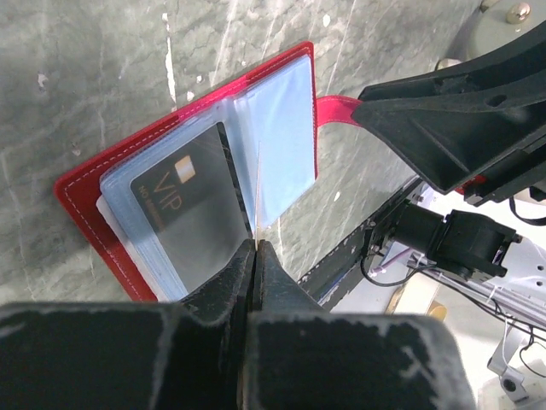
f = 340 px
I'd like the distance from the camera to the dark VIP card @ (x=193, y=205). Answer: 16.2 cm
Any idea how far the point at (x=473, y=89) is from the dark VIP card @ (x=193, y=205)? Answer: 17.9 cm
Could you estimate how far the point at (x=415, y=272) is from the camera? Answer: 83.1 cm
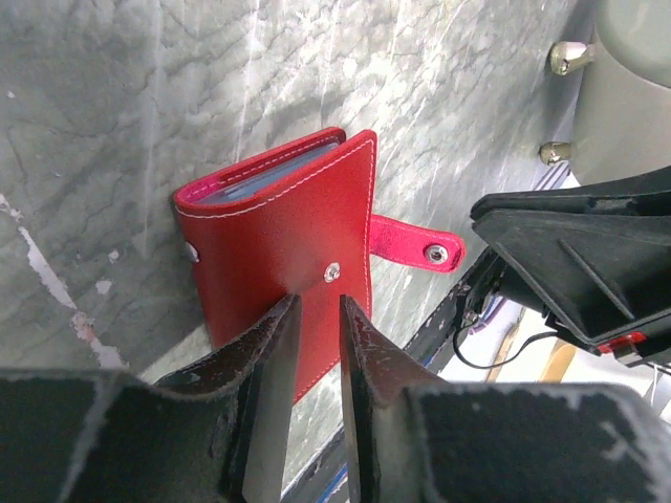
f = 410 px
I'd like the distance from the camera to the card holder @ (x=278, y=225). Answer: 12.3 cm
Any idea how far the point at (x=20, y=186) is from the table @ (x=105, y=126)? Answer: 2.2 cm
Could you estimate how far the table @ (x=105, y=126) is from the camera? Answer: 9.4 cm
